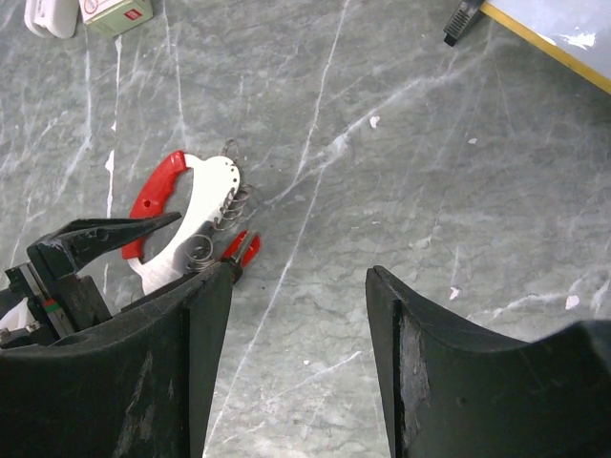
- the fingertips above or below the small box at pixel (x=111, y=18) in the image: below
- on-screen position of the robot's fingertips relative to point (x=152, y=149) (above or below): below
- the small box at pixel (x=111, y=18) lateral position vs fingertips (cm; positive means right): -18.7
